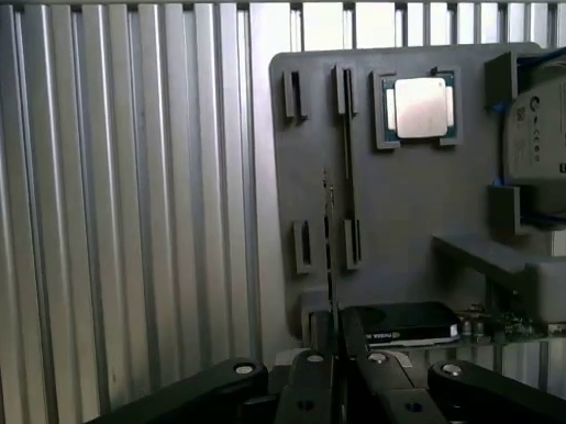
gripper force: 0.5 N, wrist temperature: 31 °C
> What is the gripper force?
0.5 N
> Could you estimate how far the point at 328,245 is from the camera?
33 cm
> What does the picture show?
A robot gripper is in front of a grey fixture holding computer parts, set against ridged metal panels.
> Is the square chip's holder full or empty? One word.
Full
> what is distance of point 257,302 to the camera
34 cm
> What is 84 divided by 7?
84 divided by 7 is 12.
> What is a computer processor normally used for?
It carries out the instructions of computer programs.
